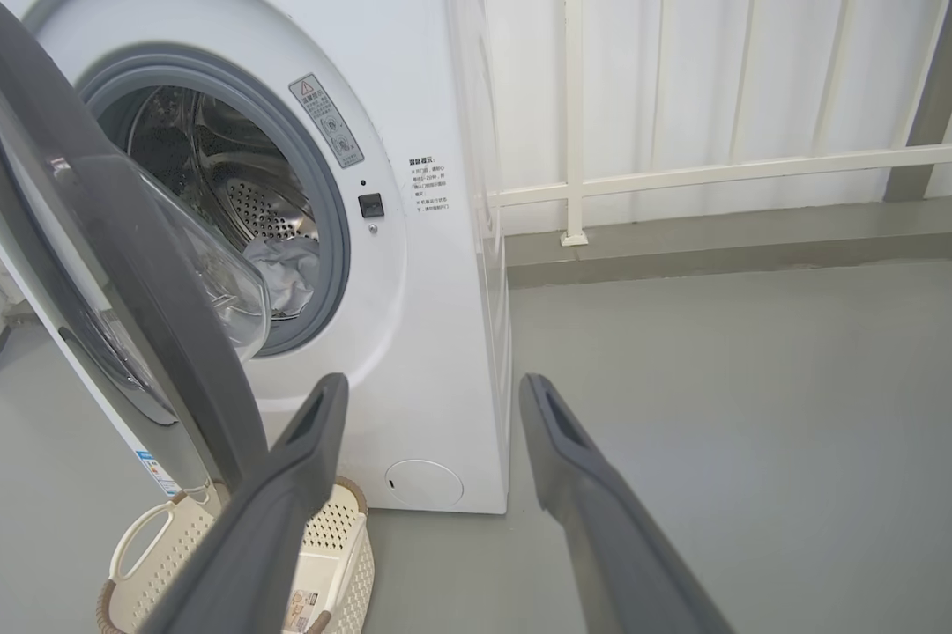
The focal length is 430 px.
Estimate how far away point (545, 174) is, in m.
1.09
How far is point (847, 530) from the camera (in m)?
0.47
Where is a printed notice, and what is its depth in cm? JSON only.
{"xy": [430, 177], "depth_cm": 35.6}
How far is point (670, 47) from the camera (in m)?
0.93
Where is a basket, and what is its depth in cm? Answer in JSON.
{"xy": [328, 606], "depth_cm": 38.5}
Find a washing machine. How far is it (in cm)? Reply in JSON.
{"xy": [289, 115], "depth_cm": 37.2}
